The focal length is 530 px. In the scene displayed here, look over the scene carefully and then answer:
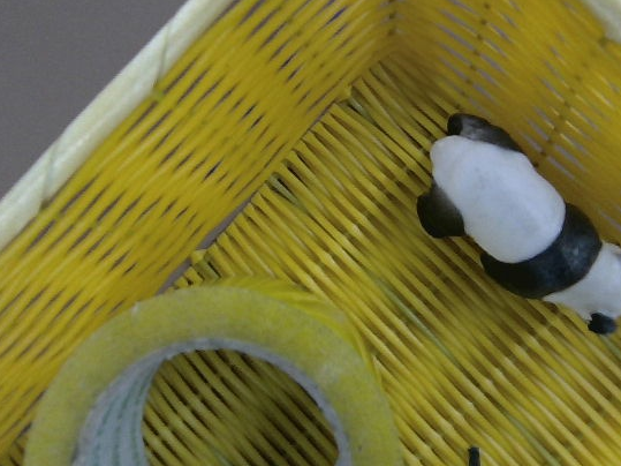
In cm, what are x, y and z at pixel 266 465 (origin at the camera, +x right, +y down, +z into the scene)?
(-1.7, 9.0, 21.0)

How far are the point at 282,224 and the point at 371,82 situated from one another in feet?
0.219

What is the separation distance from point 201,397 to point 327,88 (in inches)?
5.13

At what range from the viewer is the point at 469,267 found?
8.13 inches

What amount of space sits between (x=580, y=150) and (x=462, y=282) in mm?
64

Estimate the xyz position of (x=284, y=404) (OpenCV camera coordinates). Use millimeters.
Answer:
(-10, 67, 212)

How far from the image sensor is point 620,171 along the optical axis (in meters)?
0.174

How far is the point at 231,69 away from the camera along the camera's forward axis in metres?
0.166

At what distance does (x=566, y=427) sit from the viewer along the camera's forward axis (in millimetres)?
200

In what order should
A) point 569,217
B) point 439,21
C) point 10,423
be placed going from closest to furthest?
point 569,217 < point 439,21 < point 10,423

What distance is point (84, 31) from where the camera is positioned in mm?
221

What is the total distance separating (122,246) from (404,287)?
4.18 inches

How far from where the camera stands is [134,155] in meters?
0.163

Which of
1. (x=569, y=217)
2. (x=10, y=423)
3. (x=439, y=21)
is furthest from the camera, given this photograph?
(x=10, y=423)

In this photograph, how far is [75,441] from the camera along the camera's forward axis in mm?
164

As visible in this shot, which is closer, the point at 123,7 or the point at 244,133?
the point at 244,133

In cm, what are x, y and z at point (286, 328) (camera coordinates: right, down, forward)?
(-0.7, 2.8, 15.7)

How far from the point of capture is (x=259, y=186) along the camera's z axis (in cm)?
21.4

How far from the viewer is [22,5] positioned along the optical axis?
223 mm

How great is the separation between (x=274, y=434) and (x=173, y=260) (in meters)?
0.079

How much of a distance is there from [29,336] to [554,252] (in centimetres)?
17.2

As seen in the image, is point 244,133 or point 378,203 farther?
point 378,203

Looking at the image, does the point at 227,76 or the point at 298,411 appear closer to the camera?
the point at 227,76
